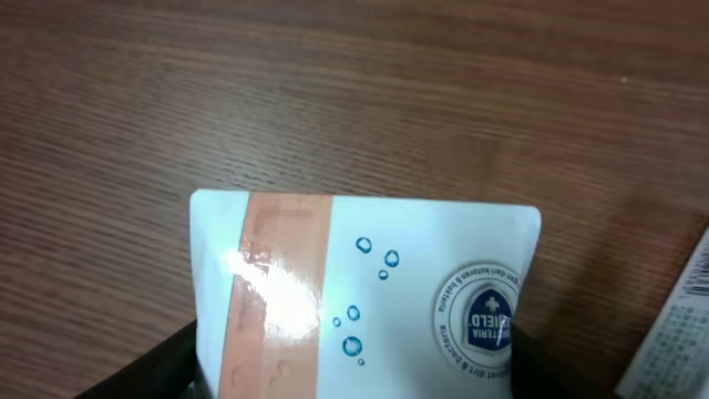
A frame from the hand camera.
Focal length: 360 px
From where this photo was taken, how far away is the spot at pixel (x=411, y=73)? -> 13.8 cm
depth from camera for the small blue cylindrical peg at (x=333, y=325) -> small blue cylindrical peg not visible
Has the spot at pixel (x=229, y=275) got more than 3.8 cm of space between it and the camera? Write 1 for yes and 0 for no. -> 1
